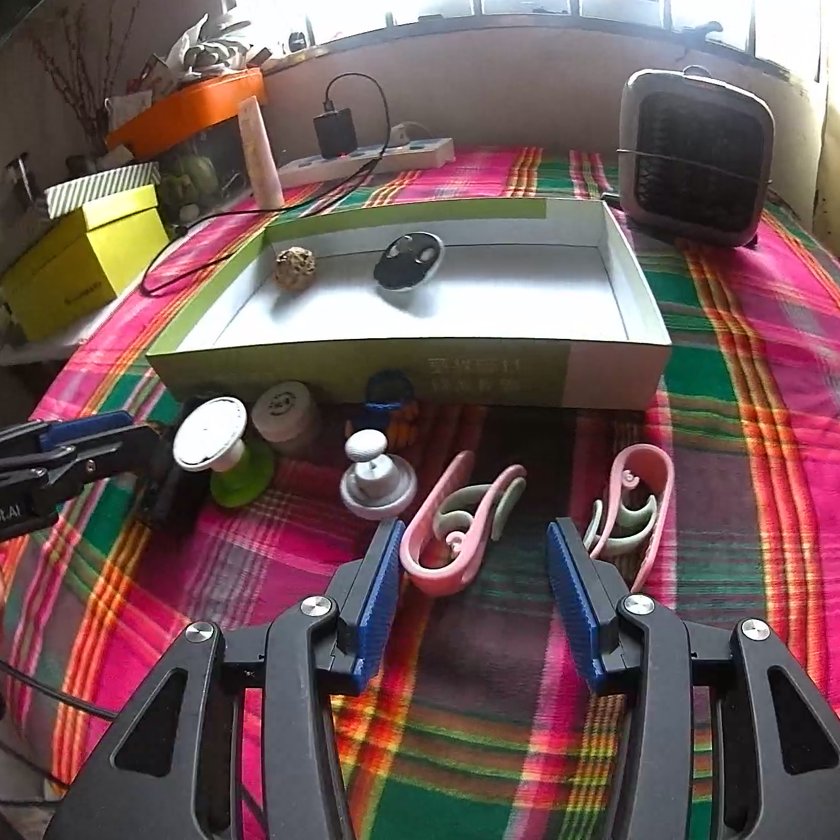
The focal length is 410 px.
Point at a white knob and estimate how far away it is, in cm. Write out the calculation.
Location: (368, 444)
Edge pixels: (345, 450), (387, 440)
Span in pixels = √((387 - 345)² + (450 - 440)²) = 43 px
True span ≈ 1.3 cm
Distance = focal length · true span / span in pixels = 410 · 1.3 / 43 = 12.4 cm
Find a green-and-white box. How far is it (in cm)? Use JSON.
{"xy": [539, 307], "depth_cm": 20.3}
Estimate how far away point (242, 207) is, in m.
0.438
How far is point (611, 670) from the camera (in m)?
0.063
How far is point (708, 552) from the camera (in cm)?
11.8
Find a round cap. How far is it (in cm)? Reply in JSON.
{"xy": [211, 432], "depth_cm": 12.7}
